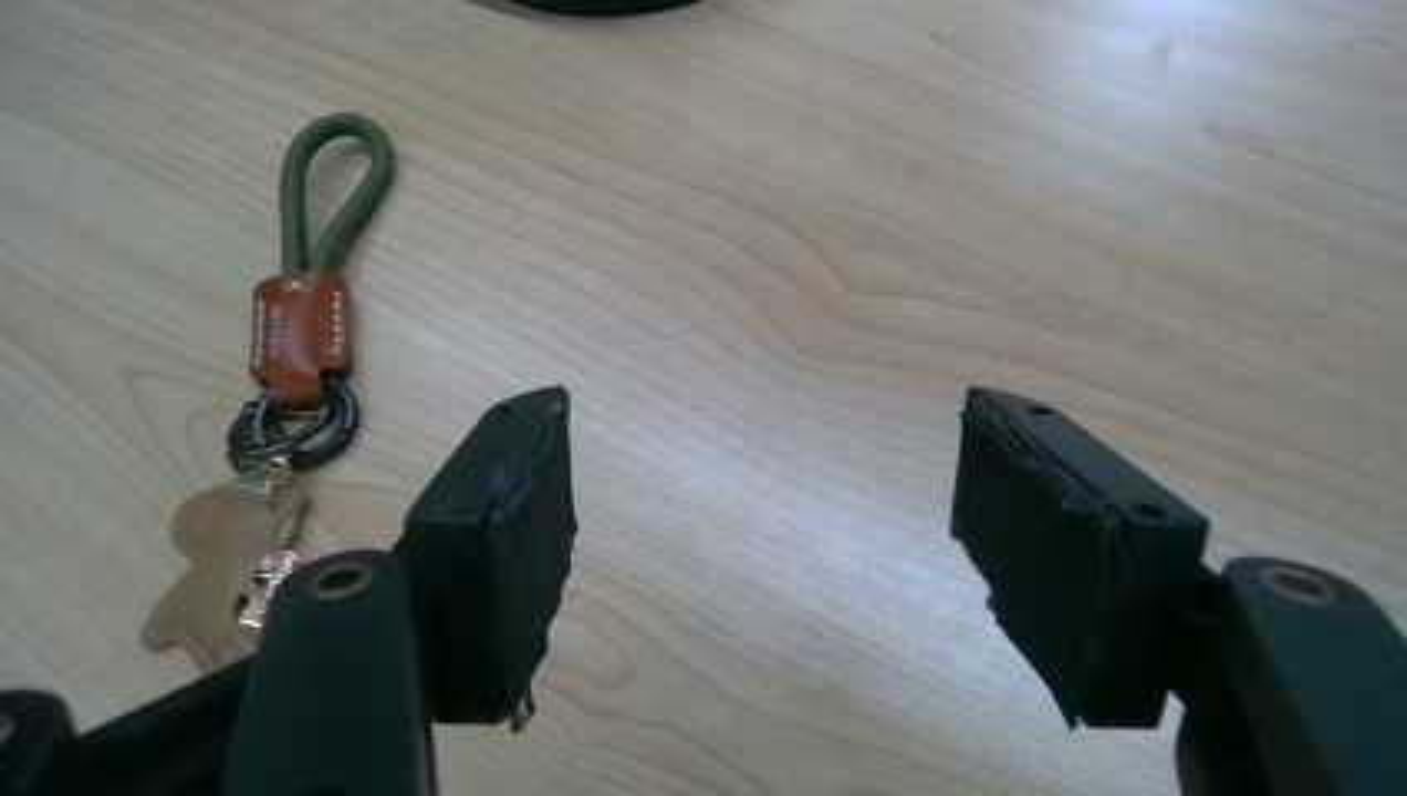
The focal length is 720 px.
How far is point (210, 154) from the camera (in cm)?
24.8
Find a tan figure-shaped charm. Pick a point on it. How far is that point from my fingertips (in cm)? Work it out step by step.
Where the fingertips would meet: pixel (759, 439), depth ≈ 11.2 cm
Tan figure-shaped charm: pixel (237, 522), depth ≈ 18.2 cm
Forward = object depth - fingertip depth = 18.2 - 11.2 = 7.0 cm
Right of the fingertips ≈ -12.7 cm
Down from the fingertips ≈ 2.5 cm
Distance = √(forward² + right² + down²) = √(7.0² + (-12.7)² + 2.5²) = 14.7 cm
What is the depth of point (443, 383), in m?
0.202
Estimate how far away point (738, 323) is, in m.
0.204
